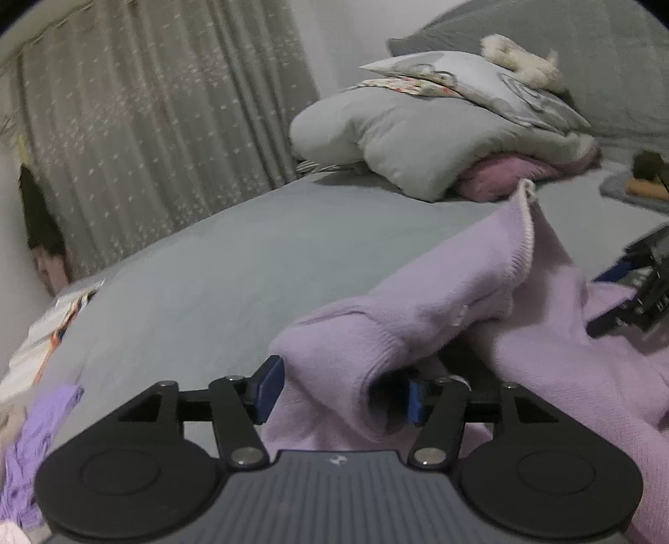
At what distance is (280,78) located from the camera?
1.952 metres

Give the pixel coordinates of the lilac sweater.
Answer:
[493, 293]

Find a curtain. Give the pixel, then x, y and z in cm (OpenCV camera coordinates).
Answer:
(158,137), at (-124.2, -107.2, 172.3)

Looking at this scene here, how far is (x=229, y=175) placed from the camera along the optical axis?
2.045m

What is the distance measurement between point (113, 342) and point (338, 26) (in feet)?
7.913

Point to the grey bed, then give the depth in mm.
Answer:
[217,268], 645 mm

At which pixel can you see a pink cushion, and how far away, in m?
(497,178), 0.516 m

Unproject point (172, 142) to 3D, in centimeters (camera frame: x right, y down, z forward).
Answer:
(-114.4, -104.1, 177.9)

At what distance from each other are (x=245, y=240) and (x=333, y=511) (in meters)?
0.776

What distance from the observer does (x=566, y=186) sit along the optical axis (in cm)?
51.1

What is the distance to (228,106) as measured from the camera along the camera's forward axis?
185.3 centimetres

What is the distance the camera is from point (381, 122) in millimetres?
648

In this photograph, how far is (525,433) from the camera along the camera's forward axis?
6.0 cm

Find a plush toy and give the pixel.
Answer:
(518, 61)

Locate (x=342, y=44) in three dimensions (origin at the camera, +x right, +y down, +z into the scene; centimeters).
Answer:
(4.3, -183.9, 178.1)

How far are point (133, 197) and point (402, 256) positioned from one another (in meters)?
2.142

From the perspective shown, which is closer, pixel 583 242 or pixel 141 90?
pixel 583 242

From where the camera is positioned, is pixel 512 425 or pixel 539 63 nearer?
pixel 512 425

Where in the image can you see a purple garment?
[30, 443]

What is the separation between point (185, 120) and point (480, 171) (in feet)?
6.765

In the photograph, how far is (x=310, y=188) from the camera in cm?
112.2

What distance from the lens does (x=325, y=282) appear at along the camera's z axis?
0.451 m

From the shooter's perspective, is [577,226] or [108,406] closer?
[108,406]
